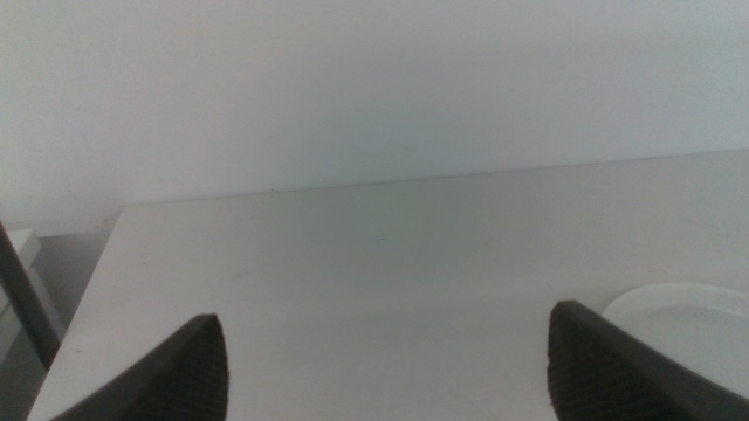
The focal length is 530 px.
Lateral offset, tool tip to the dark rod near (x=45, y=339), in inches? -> left by 11.0in
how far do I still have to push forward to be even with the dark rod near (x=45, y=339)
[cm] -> 27.8cm
